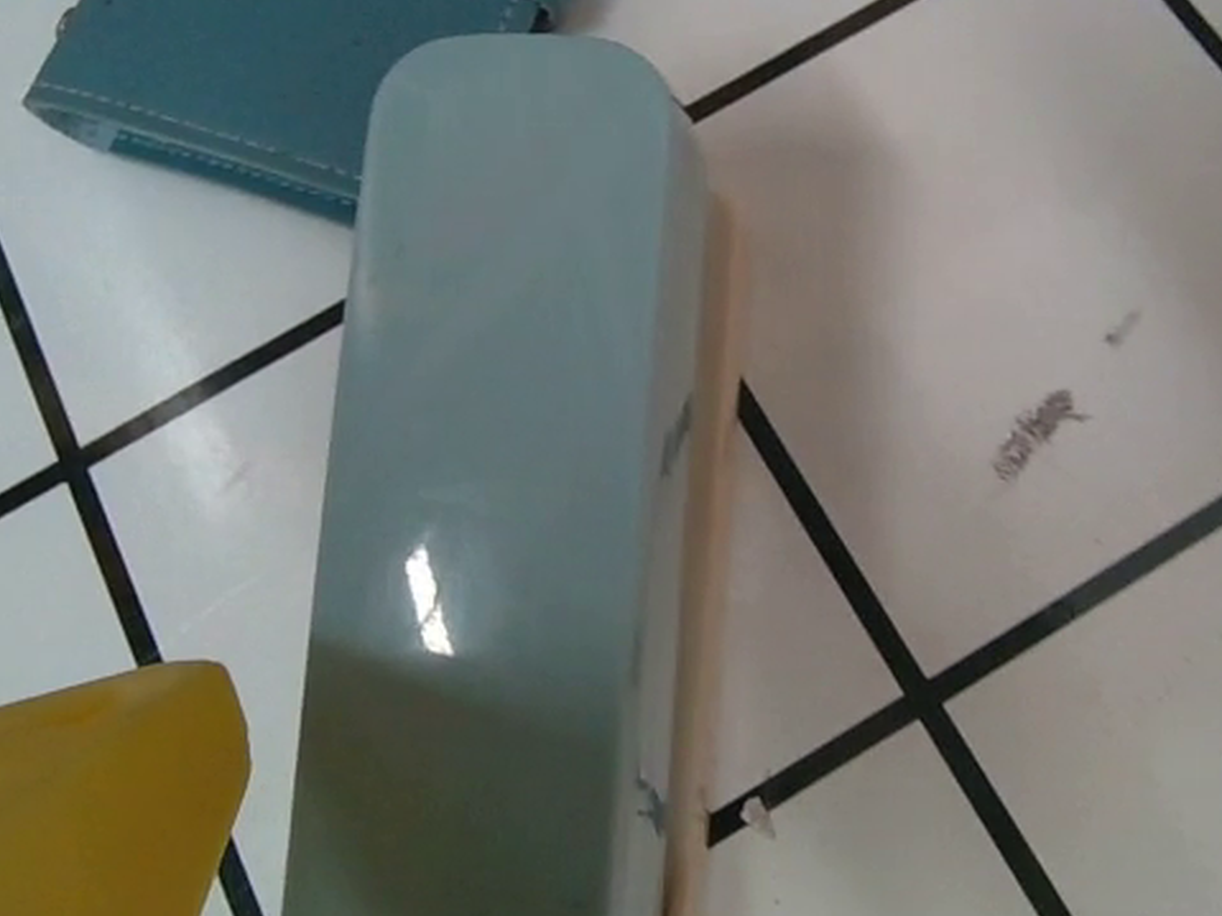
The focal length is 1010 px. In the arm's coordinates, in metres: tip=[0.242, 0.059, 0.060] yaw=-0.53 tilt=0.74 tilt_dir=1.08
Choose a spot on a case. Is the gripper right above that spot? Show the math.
Case: at (514, 493)
Where the gripper would land: (750, 684)
Gap right in the picture ≈ -0.021 m
Gap up in the picture ≈ 0.020 m
Picture right, in the arm's axes = (cos(yaw), sin(yaw)) = (cos(-0.53), sin(-0.53)) = (0.863, -0.506)
Picture up, in the arm's axes = (-sin(yaw), cos(yaw)) = (0.506, 0.863)
Move = gap right × picture right + gap up × picture up = -0.021 × (0.863, -0.506) + 0.020 × (0.506, 0.863) = (-0.008, 0.028) m
Goal = tip + move = (0.242, 0.059) + (-0.008, 0.028) = (0.234, 0.087) m
Distance to move = √((-0.008)² + 0.028²) = 0.029 m
Lined up (within 0.02 m)? 0.029 ≥ 0.02, so no
